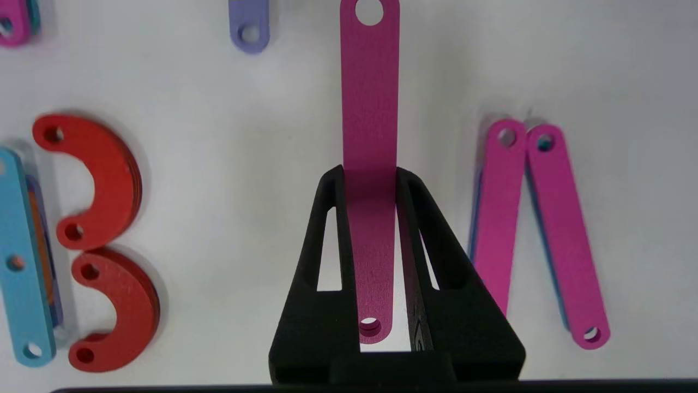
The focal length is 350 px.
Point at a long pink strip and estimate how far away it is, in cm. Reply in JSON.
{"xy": [505, 154], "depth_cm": 17.5}
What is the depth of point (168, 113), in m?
0.181
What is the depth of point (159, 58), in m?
0.177
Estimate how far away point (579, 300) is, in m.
0.190
